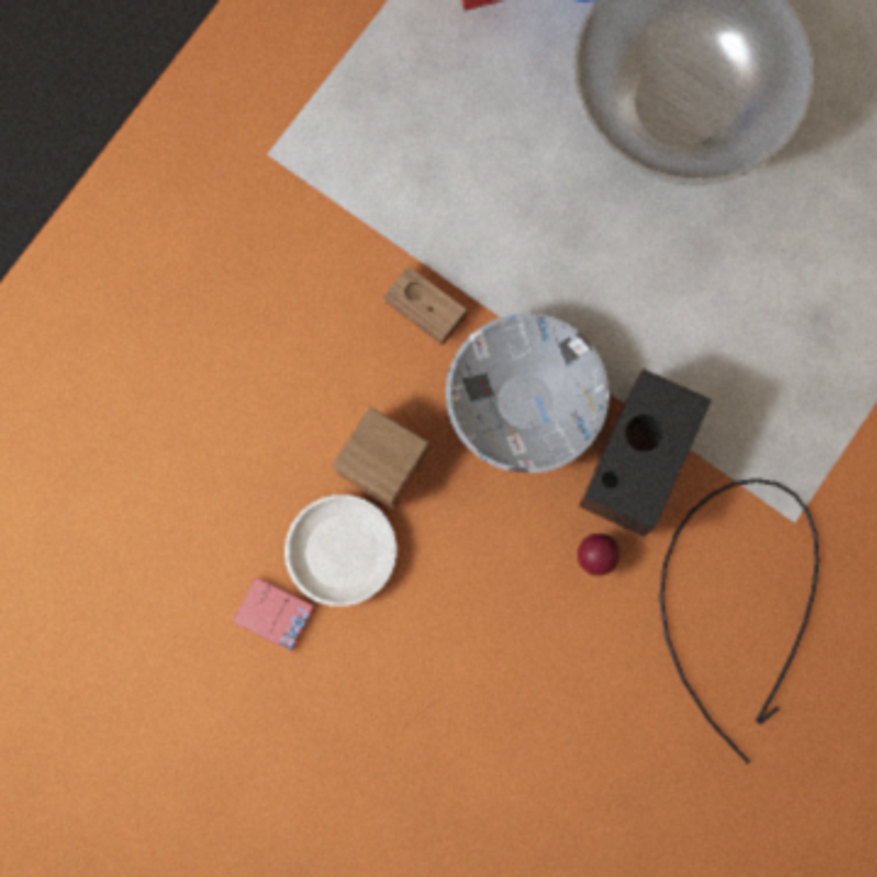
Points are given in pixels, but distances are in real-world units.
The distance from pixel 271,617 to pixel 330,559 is 6.5 centimetres.
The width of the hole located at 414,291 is 1.6 centimetres.
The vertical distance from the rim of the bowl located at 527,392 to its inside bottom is 3.8 centimetres.
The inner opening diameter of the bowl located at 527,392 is 12.2 centimetres.
